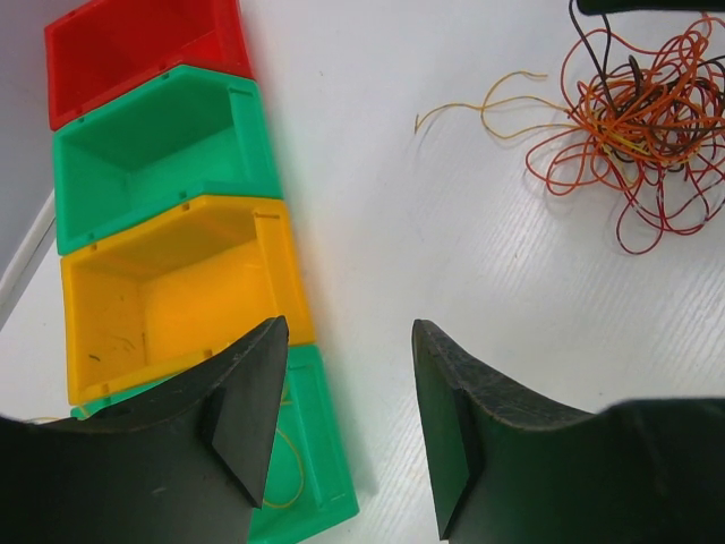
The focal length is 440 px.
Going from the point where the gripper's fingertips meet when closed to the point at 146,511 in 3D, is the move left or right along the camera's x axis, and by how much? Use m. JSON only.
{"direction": "left", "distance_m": 0.024}

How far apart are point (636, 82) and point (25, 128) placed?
54.1cm

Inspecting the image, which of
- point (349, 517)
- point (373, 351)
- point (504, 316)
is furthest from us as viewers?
point (373, 351)

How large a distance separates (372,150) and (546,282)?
0.178 metres

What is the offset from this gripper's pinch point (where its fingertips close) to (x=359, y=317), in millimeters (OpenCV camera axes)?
(1, 15, 201)

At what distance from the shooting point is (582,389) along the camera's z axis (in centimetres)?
29.4

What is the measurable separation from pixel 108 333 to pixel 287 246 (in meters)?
0.166

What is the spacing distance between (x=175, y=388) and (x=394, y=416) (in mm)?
259

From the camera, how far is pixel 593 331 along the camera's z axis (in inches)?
11.78

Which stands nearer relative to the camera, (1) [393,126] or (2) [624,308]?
(2) [624,308]

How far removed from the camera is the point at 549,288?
313 mm

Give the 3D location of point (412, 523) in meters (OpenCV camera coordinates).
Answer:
(0.033, 0.172, 0.309)

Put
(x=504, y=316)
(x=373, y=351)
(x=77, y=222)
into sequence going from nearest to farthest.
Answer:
(x=504, y=316), (x=373, y=351), (x=77, y=222)

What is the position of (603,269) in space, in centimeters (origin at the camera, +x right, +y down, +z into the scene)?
(16.4, -0.6, 30.5)

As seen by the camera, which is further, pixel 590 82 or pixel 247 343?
pixel 590 82

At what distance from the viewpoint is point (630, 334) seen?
0.958ft

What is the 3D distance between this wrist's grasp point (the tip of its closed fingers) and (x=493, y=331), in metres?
0.197

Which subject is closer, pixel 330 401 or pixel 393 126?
pixel 330 401

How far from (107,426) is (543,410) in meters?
0.066

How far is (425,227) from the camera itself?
349mm

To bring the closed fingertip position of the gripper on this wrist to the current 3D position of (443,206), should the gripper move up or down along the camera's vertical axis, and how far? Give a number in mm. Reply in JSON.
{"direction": "up", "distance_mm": 72}

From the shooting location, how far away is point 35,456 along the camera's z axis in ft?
0.137

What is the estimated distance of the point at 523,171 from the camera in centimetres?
33.5

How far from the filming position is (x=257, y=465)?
109mm

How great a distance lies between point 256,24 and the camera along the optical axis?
17.48 inches

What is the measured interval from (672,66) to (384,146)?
0.212 m

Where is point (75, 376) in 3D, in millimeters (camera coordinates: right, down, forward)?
(-213, 72, 321)
